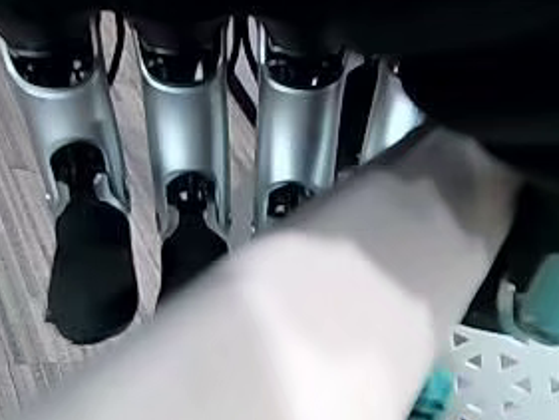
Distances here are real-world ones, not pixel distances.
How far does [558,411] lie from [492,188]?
172 mm

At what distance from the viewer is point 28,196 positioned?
104.5cm

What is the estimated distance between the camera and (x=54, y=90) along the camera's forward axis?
11.2 centimetres

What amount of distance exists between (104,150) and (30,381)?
0.774 metres

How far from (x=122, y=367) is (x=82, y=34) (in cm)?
7.3

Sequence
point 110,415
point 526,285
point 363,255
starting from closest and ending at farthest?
1. point 110,415
2. point 363,255
3. point 526,285

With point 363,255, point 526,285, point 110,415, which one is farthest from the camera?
point 526,285

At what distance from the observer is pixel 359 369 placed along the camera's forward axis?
61mm

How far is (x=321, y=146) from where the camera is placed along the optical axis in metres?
0.123

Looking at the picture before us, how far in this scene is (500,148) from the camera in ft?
0.240

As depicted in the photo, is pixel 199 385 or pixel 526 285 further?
pixel 526 285

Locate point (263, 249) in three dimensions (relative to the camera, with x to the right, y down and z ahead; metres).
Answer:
(-0.002, 0.004, 0.065)

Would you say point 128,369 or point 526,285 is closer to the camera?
point 128,369

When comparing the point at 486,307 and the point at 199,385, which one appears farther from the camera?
the point at 486,307

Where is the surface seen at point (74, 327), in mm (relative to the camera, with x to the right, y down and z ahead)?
(-34, 19, 100)

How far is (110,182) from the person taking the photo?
0.121m

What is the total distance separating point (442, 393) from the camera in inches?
9.64

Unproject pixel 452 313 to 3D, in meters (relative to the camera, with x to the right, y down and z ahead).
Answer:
(0.021, 0.013, 0.076)

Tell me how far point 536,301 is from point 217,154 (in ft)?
0.234

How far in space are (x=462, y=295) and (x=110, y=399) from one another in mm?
48

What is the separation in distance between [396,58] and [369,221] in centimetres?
1.8

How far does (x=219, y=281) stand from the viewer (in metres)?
0.061

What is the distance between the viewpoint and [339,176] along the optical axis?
0.146m
